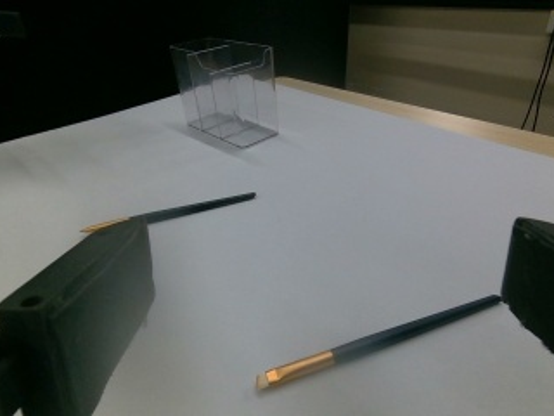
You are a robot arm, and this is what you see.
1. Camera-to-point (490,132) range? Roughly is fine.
449 millimeters
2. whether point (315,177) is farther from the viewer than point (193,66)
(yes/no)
no
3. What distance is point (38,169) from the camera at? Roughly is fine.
444 millimeters
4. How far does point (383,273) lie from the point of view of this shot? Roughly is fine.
250 millimeters
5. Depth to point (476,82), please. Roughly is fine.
1310 millimeters
